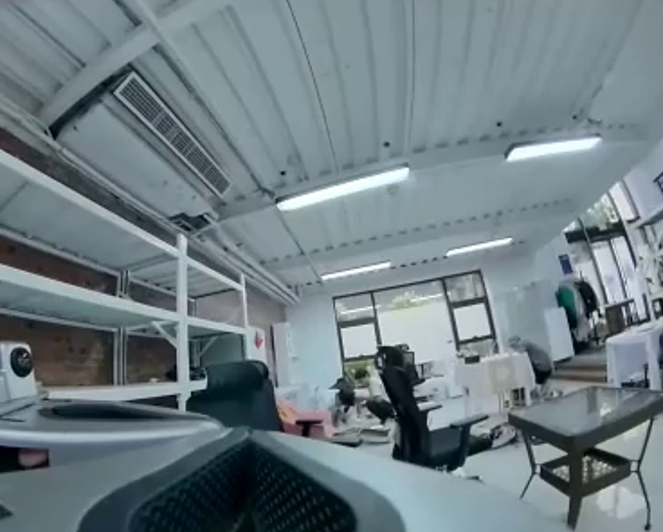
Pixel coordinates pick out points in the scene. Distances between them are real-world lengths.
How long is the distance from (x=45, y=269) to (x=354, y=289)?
160.06 inches

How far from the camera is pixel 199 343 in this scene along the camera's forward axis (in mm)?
2158

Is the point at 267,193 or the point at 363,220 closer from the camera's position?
the point at 267,193

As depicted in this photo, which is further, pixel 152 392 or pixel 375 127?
pixel 375 127

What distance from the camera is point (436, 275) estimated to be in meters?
4.728

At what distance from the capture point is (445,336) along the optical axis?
4.525 m

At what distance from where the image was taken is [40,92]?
2.956 feet

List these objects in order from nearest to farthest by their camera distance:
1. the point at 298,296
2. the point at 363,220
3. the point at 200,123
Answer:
the point at 200,123, the point at 363,220, the point at 298,296

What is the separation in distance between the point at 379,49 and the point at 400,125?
27.89 inches

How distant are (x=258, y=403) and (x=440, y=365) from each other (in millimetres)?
3853

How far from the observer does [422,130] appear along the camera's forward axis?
7.315ft

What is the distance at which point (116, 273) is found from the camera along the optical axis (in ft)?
4.668

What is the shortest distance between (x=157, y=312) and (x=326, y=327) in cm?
332.9

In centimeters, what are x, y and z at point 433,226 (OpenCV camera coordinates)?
(145.6, -56.5, 397.1)

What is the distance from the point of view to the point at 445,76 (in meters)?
1.741

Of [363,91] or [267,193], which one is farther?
[267,193]

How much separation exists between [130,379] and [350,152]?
2448 mm

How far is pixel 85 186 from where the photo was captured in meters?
1.346

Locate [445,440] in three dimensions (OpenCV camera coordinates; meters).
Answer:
(0.720, 0.985, 1.433)

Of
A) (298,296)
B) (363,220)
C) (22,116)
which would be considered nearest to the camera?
(22,116)

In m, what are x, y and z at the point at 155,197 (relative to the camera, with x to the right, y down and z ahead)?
(-1.319, -0.566, 1.791)

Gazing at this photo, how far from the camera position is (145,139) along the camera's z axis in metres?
1.364

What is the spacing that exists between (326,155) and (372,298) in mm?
2788
